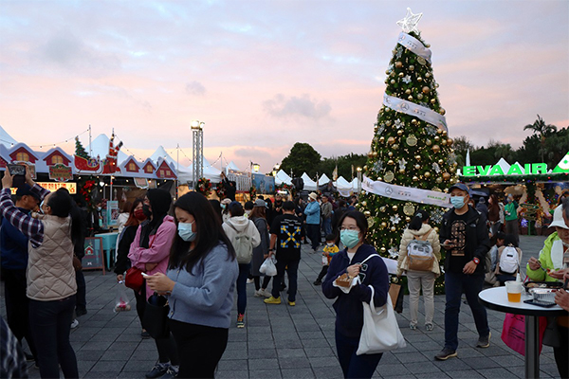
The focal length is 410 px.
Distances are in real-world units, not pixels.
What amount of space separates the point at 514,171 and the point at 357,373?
21969mm

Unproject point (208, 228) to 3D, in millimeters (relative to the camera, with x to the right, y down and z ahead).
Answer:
(-487, 251, 2641)

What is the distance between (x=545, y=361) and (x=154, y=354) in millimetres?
4415

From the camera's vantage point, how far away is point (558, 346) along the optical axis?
3.06 m

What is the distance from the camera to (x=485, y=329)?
194 inches

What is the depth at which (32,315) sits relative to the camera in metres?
3.38

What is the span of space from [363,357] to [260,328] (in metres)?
3.29

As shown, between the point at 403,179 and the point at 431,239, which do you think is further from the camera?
the point at 403,179

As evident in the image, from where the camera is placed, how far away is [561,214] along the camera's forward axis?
10.5 ft

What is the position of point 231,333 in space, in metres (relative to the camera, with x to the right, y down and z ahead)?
(-0.73, 1.98, 5.71)

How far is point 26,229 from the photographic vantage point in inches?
134

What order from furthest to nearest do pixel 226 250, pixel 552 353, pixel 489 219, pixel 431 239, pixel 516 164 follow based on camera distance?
pixel 516 164 → pixel 489 219 → pixel 431 239 → pixel 552 353 → pixel 226 250

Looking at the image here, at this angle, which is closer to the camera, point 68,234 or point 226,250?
point 226,250

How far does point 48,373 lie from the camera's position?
331cm

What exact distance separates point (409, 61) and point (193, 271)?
684 cm

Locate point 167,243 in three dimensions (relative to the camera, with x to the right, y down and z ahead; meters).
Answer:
(-1.08, 0.49, 3.80)

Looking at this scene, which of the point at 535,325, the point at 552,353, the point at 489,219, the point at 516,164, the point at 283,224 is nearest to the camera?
the point at 535,325

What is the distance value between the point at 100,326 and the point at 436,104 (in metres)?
6.95

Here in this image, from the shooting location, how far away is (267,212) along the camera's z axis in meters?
13.7

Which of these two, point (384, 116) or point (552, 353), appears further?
point (384, 116)

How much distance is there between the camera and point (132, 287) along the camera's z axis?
13.1ft

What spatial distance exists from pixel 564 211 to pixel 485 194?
7918mm

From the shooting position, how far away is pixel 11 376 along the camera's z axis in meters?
1.44
